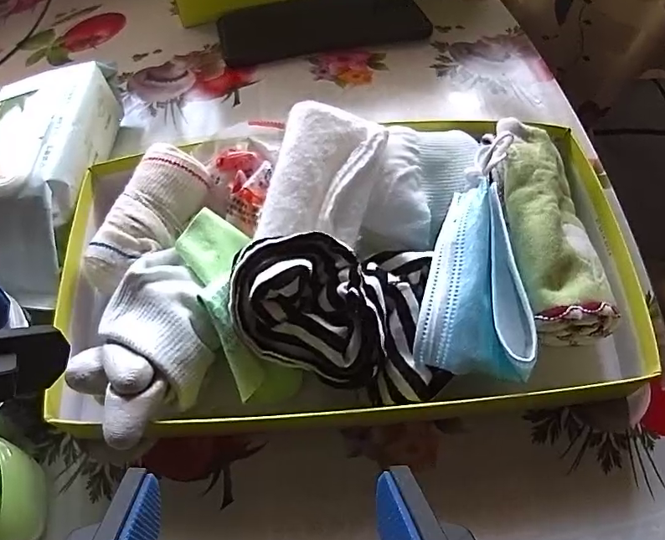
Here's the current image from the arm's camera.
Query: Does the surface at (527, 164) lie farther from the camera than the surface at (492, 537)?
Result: Yes
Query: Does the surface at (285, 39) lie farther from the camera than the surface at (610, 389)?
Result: Yes
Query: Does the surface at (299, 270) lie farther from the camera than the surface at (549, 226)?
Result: No
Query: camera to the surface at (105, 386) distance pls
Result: 196 millimeters
